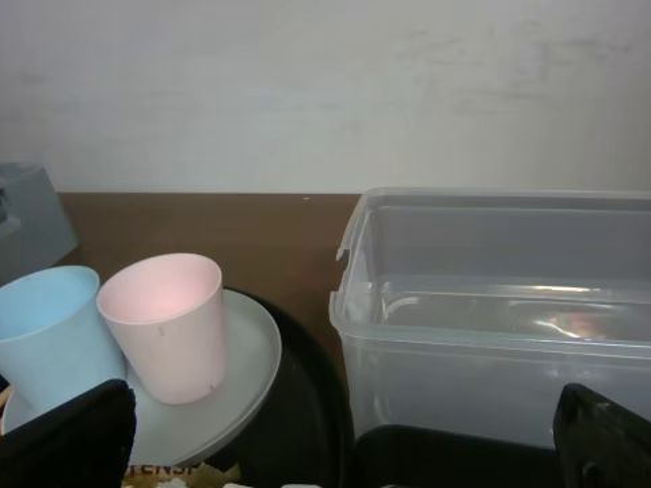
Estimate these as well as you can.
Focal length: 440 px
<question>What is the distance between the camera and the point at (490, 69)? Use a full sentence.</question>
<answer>The camera's distance to the point at (490, 69) comes out to 522 millimetres.</answer>
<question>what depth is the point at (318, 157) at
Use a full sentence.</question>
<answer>The camera's distance to the point at (318, 157) comes out to 614 millimetres.</answer>
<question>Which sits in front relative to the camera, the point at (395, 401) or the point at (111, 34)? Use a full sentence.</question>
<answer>Between the point at (395, 401) and the point at (111, 34), the one that comes first in depth is the point at (395, 401).</answer>
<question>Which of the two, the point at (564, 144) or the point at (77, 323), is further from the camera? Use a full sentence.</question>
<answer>Measured from the camera, the farther of the point at (564, 144) and the point at (77, 323) is the point at (564, 144).</answer>
